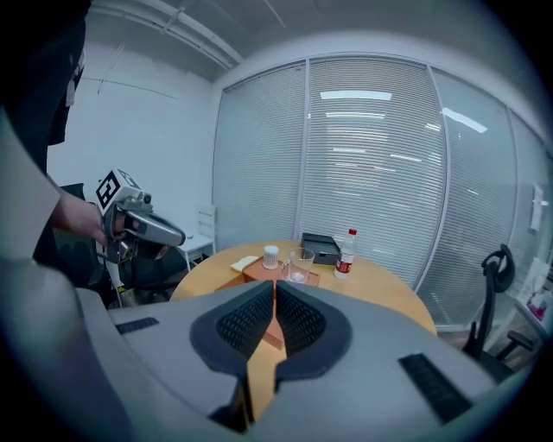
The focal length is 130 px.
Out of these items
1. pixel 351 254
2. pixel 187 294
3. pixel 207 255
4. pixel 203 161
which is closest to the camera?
pixel 187 294

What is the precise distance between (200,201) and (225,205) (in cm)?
47.1

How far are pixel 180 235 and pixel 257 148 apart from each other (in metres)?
1.172

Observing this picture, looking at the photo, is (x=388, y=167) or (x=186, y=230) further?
(x=186, y=230)

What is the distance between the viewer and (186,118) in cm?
115.3

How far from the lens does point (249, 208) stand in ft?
4.178

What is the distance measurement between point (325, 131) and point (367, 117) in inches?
13.06

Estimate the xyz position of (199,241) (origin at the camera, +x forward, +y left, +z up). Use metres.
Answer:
(1.439, 0.949, -0.272)

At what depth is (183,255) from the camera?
3.906ft

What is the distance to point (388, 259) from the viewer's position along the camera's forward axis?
2.485 feet

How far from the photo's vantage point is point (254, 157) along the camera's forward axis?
1.161 meters

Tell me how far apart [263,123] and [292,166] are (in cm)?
54.5

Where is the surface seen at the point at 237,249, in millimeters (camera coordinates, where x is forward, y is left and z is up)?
(718, 229, -177)

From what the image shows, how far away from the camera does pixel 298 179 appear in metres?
1.006

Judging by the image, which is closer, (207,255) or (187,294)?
(187,294)

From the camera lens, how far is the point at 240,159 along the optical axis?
123.6 centimetres

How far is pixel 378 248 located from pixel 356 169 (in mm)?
579

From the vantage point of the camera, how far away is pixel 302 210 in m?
1.024

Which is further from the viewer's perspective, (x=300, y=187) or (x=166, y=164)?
(x=166, y=164)

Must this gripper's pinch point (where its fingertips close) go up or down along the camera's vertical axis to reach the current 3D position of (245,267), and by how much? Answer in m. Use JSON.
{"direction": "down", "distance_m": 0.119}

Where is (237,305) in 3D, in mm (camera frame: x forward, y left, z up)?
(65, 23, -49)

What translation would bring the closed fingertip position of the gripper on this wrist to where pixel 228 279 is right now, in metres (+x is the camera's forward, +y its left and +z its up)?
(0.363, 0.185, -0.185)

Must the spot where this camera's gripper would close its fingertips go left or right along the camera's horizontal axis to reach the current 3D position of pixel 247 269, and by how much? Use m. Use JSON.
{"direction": "left", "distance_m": 0.099}

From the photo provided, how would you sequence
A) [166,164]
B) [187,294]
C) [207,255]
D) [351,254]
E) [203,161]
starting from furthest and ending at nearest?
[207,255], [203,161], [166,164], [351,254], [187,294]

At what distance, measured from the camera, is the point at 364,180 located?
781 millimetres

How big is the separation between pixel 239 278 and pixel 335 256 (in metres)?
0.467

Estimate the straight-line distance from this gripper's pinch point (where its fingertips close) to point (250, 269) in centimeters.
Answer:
37.1
